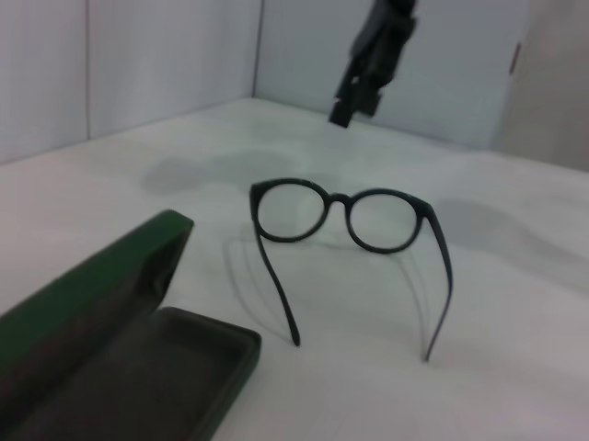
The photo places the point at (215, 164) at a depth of 0.613 metres.
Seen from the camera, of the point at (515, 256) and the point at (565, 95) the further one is the point at (565, 95).
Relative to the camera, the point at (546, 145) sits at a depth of 0.887 metres.
